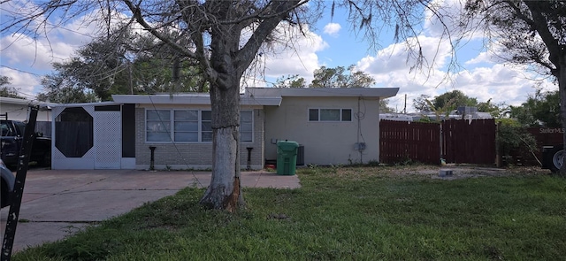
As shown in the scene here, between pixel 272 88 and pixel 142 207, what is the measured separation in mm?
8422

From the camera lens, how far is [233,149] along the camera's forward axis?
6.65 metres

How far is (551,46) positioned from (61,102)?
11377 mm

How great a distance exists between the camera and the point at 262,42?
7102 millimetres

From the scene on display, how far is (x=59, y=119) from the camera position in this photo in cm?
1435

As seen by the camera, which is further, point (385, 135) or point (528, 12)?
point (385, 135)

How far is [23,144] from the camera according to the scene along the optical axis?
343cm

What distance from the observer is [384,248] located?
4699 mm

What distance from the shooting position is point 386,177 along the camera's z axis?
1158cm

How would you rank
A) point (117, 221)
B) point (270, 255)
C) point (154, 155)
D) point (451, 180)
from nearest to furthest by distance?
point (270, 255) < point (117, 221) < point (451, 180) < point (154, 155)

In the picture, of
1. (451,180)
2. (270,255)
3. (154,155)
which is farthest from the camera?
(154,155)

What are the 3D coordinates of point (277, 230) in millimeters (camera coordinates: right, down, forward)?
(-79, 1381, 5434)

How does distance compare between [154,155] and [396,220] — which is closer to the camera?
[396,220]

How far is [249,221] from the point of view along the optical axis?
5.90m

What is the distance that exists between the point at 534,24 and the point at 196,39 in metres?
9.53

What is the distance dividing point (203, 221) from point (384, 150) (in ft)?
36.4

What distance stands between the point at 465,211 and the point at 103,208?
6.60m

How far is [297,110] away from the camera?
15.4 metres

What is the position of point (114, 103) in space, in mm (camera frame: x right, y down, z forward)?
(-5921, -963, 13820)

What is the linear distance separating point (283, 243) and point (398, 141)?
11.8 m

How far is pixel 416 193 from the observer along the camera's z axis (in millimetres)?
8586

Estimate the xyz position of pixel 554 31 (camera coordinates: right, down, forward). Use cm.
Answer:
(733, -268, 1064)

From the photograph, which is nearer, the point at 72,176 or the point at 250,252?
the point at 250,252
